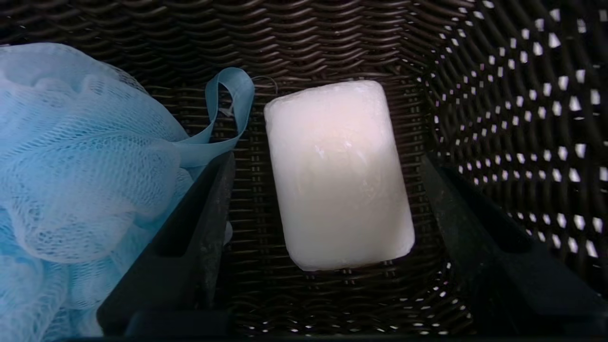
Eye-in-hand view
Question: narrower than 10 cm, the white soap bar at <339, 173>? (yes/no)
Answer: Yes

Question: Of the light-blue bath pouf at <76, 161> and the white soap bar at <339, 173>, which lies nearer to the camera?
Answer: light-blue bath pouf

